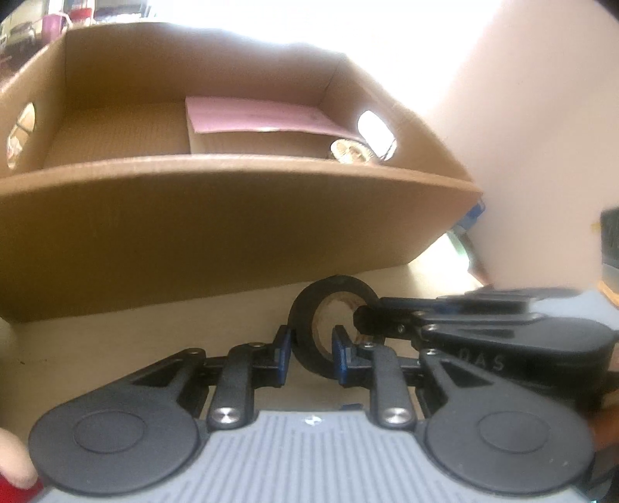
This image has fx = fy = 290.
more distant of the surface at [162, 278] / the pink sheet = the pink sheet
dist the surface at [350, 424] to the surface at [262, 255] = 12.8 centimeters
cardboard box (x, y) = [217, 216]
the surface at [123, 285] depth (from camera) = 14.1 centimeters
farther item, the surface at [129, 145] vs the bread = no bread in this image
black tape roll (x, y) = [305, 329]
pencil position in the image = pencil not visible
